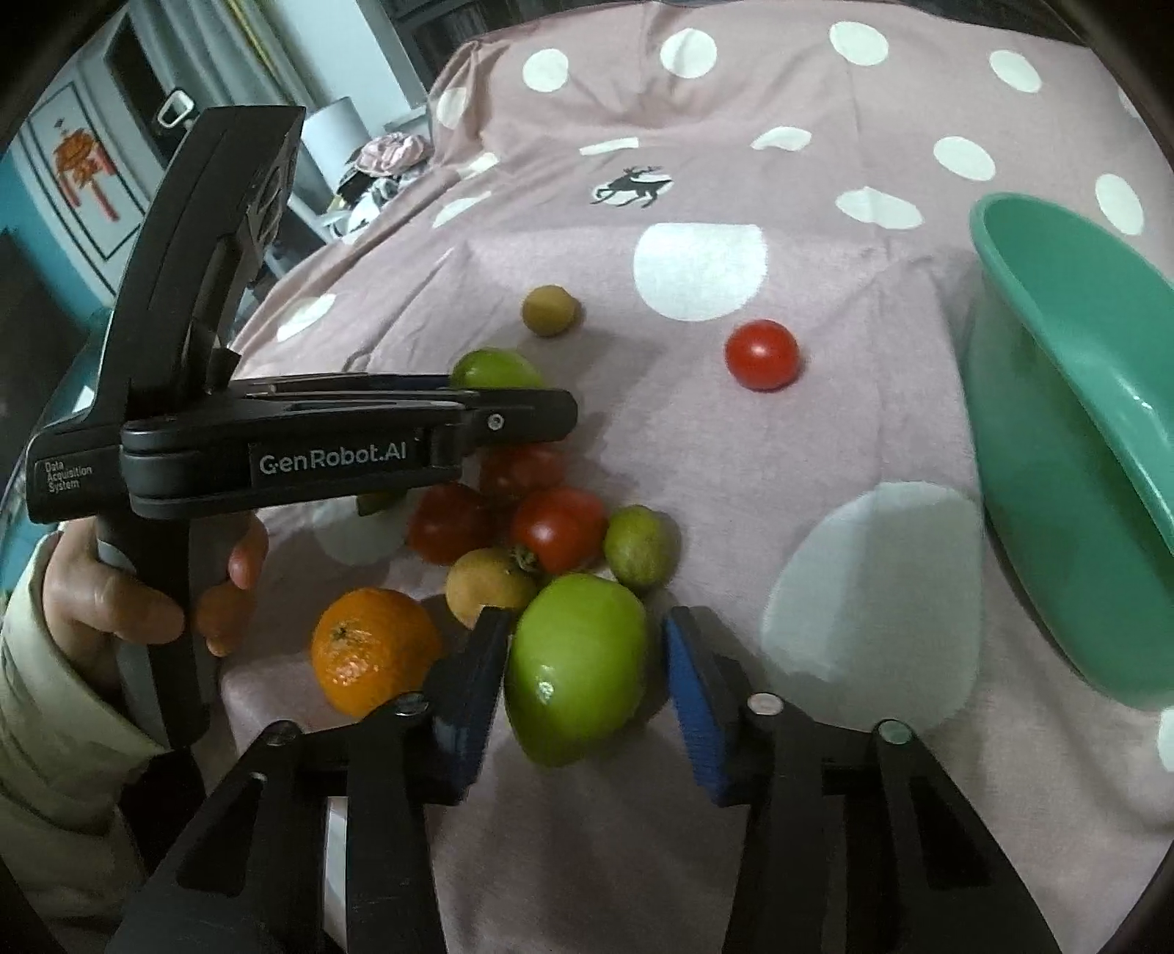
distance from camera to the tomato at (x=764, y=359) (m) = 0.15
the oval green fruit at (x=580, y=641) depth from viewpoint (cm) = 10
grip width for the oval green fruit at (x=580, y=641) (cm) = 3
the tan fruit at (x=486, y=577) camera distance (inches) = 5
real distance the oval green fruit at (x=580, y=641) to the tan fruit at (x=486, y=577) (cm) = 4
